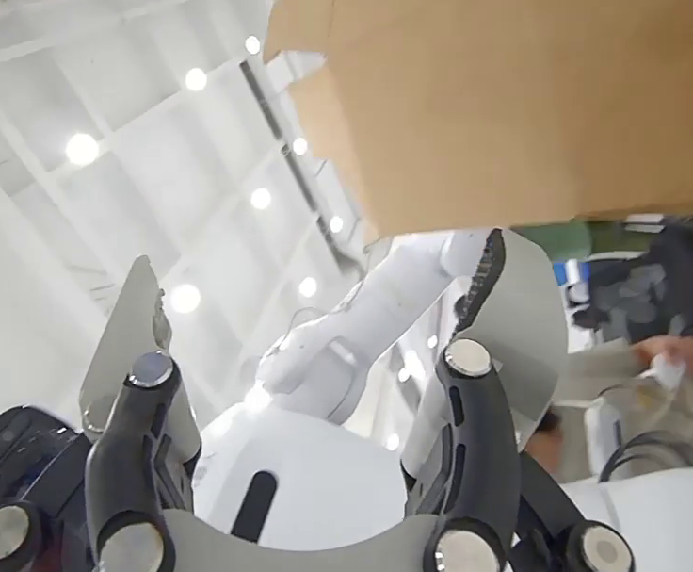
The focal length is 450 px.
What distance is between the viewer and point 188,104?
4.267 m

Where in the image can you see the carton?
[521,96]

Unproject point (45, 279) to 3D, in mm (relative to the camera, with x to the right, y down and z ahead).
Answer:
(-2228, -33, 3171)

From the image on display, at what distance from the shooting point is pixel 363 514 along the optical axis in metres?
0.372

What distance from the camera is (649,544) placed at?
304 mm

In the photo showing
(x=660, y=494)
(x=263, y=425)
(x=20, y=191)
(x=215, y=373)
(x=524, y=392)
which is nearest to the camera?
(x=524, y=392)

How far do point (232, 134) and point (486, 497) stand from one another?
5043 mm

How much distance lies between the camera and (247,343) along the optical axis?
4.604 meters

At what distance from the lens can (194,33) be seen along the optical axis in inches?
172.76

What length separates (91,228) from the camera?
136.27 inches

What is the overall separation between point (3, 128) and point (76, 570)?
3.986 metres

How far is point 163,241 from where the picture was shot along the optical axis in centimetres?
399.3

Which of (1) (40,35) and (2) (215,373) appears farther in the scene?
(2) (215,373)

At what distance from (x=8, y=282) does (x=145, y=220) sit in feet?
3.778

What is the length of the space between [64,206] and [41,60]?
47.28 inches

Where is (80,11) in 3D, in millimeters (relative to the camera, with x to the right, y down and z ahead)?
(-2301, -2327, 3502)

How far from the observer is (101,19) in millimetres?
3626

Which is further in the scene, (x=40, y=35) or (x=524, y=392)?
(x=40, y=35)
